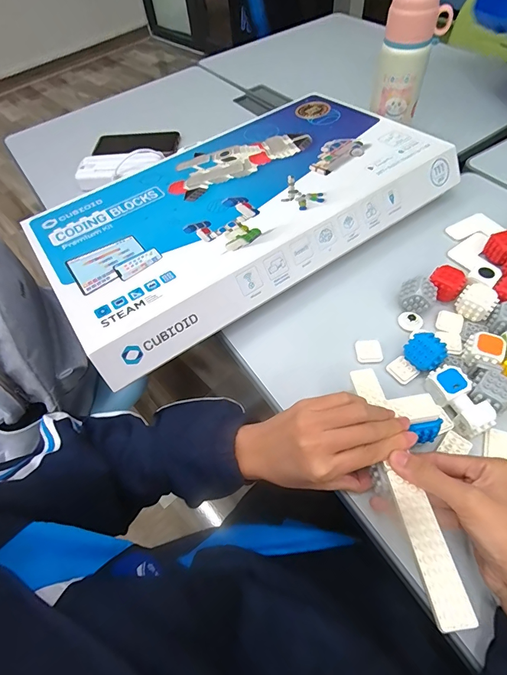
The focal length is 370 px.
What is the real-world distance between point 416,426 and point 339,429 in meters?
0.088

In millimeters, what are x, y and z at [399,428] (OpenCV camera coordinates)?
(123, 77, 315)

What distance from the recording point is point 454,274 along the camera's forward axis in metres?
0.445

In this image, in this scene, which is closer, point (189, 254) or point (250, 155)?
point (189, 254)

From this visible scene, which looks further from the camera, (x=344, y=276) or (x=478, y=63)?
(x=478, y=63)

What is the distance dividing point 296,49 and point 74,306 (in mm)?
1116

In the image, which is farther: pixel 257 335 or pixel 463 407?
pixel 257 335

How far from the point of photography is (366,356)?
0.424 meters

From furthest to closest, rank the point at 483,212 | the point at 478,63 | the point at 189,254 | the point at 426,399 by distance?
the point at 478,63, the point at 483,212, the point at 189,254, the point at 426,399

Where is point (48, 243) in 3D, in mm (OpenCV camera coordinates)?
(-272, -125, 495)

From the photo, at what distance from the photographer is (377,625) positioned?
0.368m

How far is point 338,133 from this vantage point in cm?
58.0

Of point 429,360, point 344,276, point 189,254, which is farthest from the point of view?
point 344,276

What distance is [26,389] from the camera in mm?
527

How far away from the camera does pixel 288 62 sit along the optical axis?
1.111 metres

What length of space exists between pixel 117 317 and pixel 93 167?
15.41 inches

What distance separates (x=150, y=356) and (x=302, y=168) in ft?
1.134

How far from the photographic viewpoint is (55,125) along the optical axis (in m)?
0.799

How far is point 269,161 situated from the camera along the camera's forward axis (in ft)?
1.841

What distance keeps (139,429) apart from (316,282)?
28.5cm

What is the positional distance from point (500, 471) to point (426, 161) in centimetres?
41.2

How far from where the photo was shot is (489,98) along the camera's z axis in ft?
2.493

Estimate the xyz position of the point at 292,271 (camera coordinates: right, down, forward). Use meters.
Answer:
(0.047, -0.081, 0.454)
